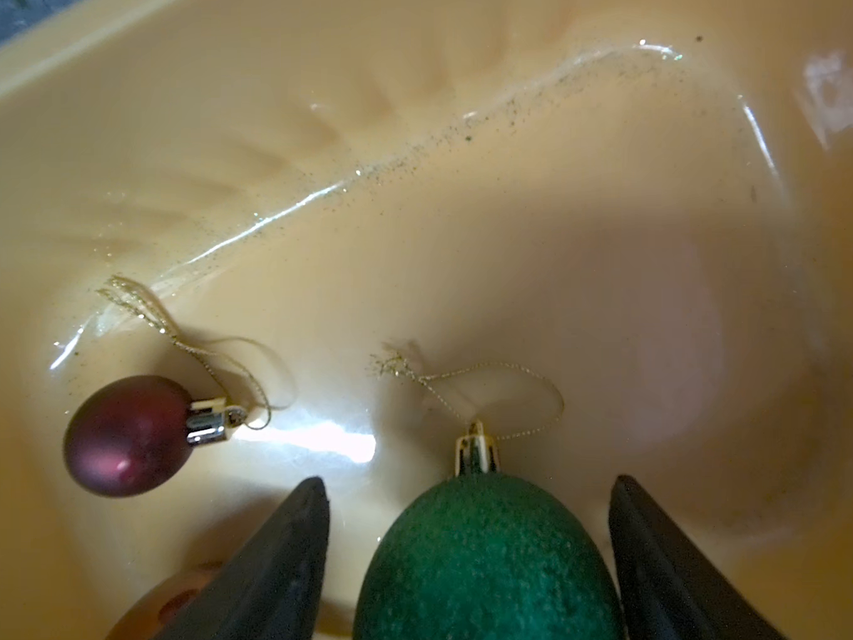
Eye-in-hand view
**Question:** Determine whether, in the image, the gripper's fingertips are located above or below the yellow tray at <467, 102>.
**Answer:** Below.

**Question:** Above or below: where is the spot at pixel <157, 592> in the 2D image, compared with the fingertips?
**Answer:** Below.

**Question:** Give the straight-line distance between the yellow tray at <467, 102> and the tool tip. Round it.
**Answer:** 9 cm.

